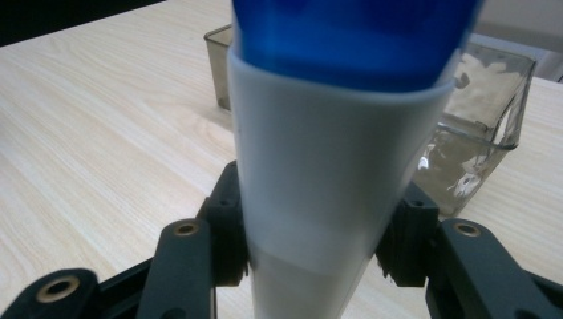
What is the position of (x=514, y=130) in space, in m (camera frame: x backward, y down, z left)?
(-0.178, -0.018, -0.145)

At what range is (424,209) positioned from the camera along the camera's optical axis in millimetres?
72

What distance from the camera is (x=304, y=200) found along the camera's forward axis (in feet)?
0.197

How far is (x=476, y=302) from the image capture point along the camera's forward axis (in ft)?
0.164

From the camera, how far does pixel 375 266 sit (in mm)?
195

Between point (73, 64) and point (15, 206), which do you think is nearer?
point (15, 206)

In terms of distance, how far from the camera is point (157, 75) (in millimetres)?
371

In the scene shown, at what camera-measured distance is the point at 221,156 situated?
0.269m

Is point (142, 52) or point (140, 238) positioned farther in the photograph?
point (142, 52)

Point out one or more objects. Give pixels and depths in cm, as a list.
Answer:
- bottle (332,153): 5.2 cm

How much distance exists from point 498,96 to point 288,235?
1.030 feet

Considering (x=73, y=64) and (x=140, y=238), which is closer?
(x=140, y=238)

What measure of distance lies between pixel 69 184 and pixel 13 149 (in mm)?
84

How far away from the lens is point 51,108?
1.041ft

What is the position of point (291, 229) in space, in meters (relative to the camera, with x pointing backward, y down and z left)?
(-0.066, 0.016, -0.002)

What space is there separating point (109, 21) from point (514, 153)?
618 millimetres

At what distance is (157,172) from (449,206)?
23.8 centimetres

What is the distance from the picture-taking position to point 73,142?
0.278 meters
